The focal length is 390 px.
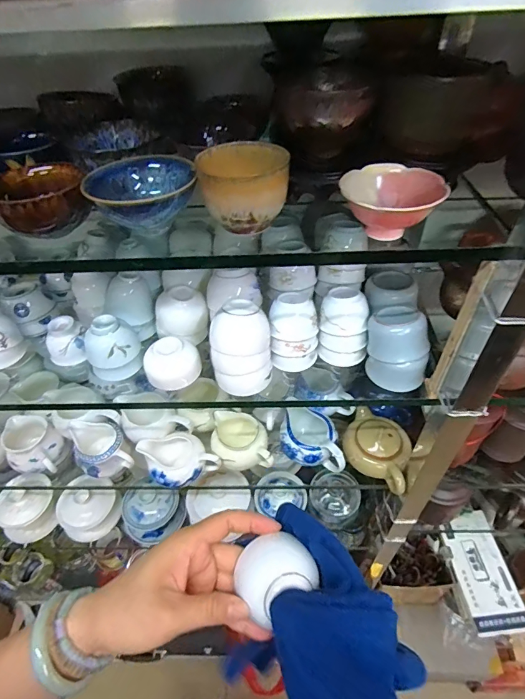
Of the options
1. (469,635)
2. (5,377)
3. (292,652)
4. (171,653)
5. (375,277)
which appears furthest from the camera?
(171,653)

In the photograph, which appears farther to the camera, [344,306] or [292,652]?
[344,306]

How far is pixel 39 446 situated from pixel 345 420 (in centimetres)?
44.7

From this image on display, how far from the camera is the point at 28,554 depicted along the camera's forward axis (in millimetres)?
968

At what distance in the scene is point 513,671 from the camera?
3.243ft

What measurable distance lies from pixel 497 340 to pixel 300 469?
0.478 m

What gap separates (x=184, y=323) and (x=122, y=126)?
0.206 m

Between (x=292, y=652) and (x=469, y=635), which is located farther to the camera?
(x=469, y=635)

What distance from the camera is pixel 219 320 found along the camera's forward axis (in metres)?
0.400

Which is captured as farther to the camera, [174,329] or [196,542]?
[174,329]

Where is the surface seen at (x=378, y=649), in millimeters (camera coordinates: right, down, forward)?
(78, 203, 267)

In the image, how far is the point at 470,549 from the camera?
2.903ft

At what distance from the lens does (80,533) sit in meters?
0.640

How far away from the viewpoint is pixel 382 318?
1.324 feet

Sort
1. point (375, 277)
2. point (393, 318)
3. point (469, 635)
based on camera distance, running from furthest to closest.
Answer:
1. point (469, 635)
2. point (375, 277)
3. point (393, 318)

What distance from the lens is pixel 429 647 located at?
0.857m

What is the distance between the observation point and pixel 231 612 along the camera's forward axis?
10.97 inches

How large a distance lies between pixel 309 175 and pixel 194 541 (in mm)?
311

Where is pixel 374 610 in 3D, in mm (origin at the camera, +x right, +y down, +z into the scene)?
(77, 181, 273)

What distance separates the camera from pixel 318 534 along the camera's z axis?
300 mm

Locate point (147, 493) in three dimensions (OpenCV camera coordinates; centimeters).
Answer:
(-18.9, 23.7, 64.9)

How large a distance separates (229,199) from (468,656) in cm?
107.3

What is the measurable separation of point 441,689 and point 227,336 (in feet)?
4.634
